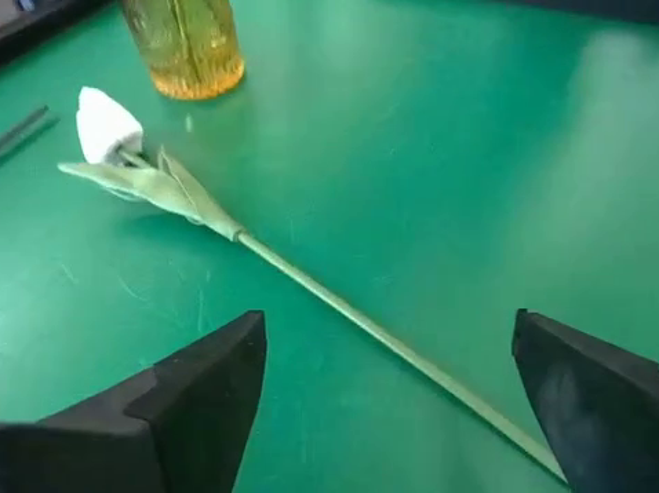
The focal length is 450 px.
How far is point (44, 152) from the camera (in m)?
0.26
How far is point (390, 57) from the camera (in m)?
0.31
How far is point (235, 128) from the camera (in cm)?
26.9
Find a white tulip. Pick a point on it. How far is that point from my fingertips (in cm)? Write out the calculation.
Where the fingertips would meet: pixel (394, 330), depth: about 11.0 cm
White tulip: pixel (108, 124), depth: about 23.1 cm
Ahead = object depth - fingertip depth = 23.1 - 11.0 = 12.1 cm
Right of the fingertips: about -13.8 cm
Down from the fingertips: about -8.6 cm
Distance = sqrt(ahead^2 + right^2 + down^2) = sqrt(12.1^2 + (-13.8)^2 + (-8.6)^2) = 20.3 cm
